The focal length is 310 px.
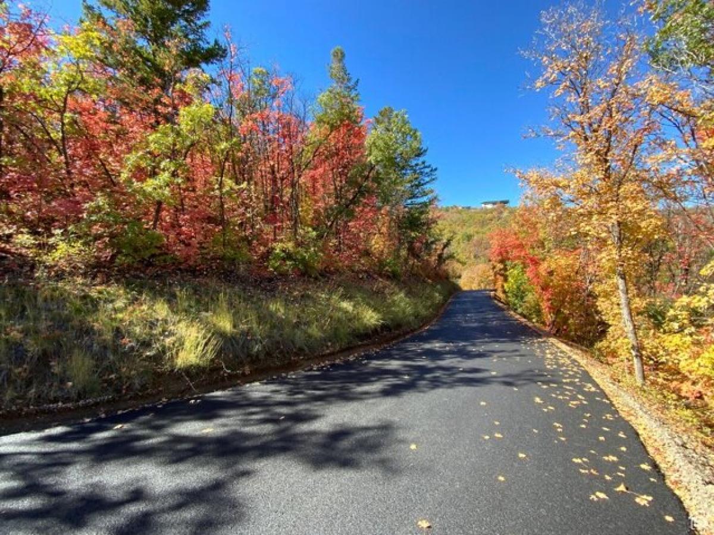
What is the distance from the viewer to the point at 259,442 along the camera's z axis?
3.09 metres

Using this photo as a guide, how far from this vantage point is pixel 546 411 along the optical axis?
424 cm

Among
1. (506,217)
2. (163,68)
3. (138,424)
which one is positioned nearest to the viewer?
(138,424)

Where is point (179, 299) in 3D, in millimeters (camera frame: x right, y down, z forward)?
(-3133, 562, 5438)

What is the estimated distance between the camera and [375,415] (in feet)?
12.5

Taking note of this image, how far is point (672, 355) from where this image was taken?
5.39 meters

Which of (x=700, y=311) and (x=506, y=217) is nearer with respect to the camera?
(x=700, y=311)

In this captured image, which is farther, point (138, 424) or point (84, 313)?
point (84, 313)

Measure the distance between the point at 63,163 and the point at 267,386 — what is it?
586cm

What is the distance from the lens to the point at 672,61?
4164mm

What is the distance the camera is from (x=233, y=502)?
7.47ft

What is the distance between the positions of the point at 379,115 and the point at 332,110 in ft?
22.6

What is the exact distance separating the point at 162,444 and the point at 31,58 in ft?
21.4

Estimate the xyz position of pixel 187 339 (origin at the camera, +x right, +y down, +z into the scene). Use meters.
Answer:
(-2.54, 1.08, 4.62)

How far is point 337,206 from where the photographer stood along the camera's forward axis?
41.9ft

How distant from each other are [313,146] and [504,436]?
1054cm

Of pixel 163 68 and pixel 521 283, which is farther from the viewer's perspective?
pixel 521 283

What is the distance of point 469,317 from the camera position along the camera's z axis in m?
16.0

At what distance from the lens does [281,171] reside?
11.0 meters

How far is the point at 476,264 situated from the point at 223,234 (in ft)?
188

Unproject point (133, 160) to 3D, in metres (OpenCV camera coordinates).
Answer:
(-4.21, -2.01, 5.81)

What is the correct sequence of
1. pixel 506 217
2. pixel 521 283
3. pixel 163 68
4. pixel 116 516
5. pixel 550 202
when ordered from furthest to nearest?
pixel 506 217 > pixel 521 283 > pixel 163 68 > pixel 550 202 > pixel 116 516

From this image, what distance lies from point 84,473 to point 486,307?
22.3m
